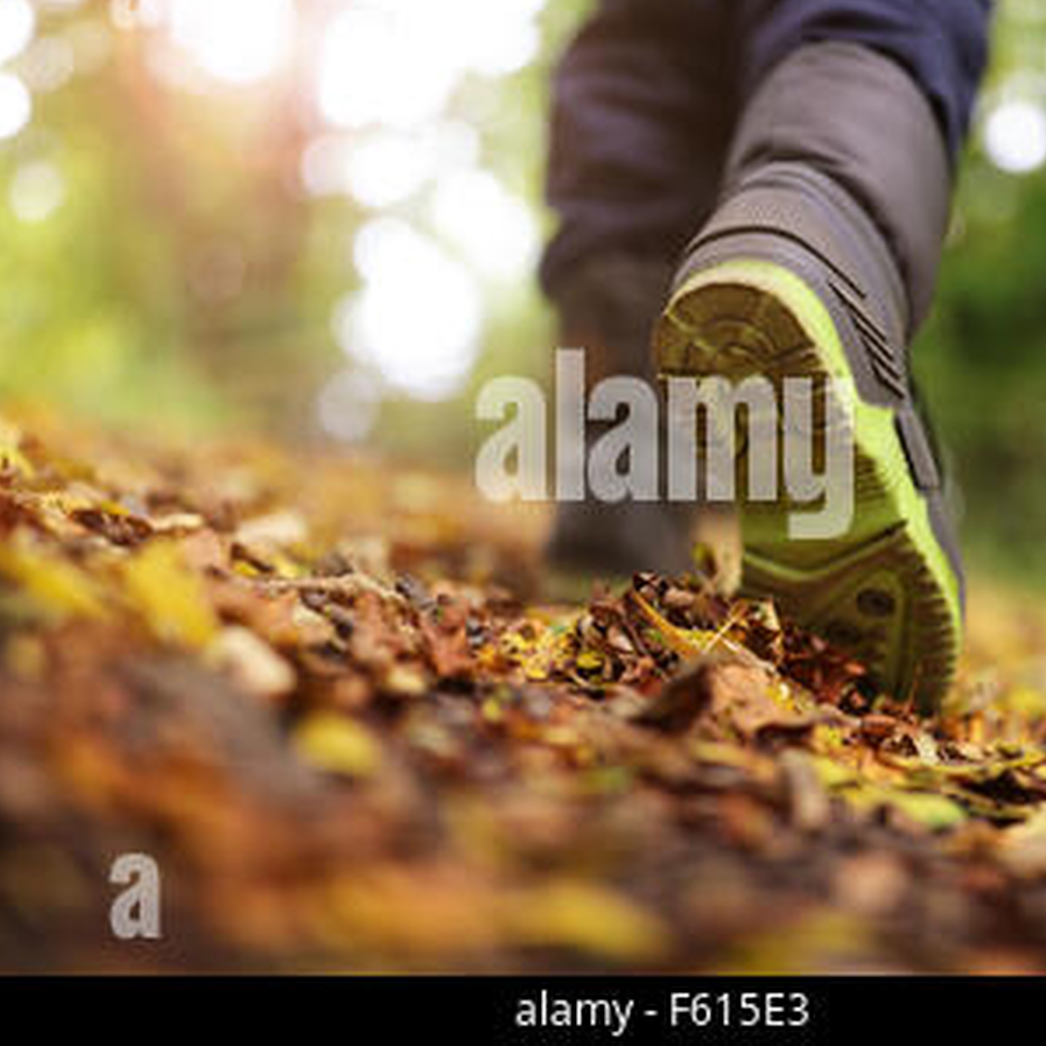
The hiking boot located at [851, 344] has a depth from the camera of seventy-six centimetres.
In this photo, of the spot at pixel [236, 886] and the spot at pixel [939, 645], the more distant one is the spot at pixel [939, 645].
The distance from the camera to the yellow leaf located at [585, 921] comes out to forty-nine centimetres.
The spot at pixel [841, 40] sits ninety centimetres from the camera.
